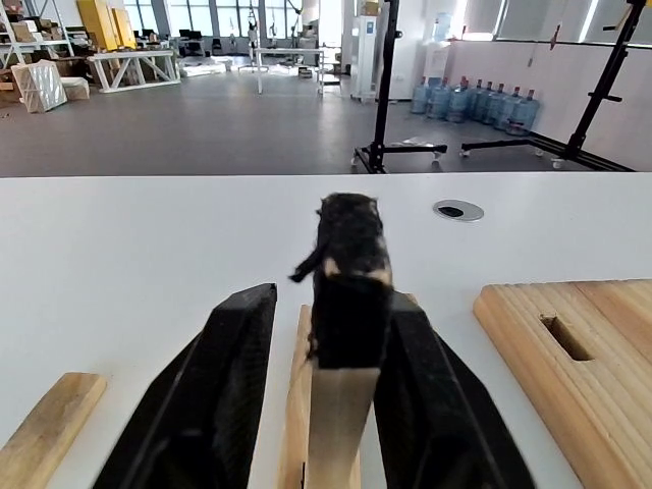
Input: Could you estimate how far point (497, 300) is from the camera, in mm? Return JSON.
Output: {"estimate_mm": 215}
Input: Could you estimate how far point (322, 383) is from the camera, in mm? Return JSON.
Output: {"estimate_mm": 67}
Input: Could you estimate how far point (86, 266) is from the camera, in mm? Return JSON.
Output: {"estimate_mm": 277}
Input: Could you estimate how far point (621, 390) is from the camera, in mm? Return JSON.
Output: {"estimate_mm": 158}
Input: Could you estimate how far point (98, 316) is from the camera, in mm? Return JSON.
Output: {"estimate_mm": 231}
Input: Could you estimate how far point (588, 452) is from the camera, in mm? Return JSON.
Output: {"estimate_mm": 146}
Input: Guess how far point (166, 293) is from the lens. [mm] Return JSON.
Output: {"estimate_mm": 251}
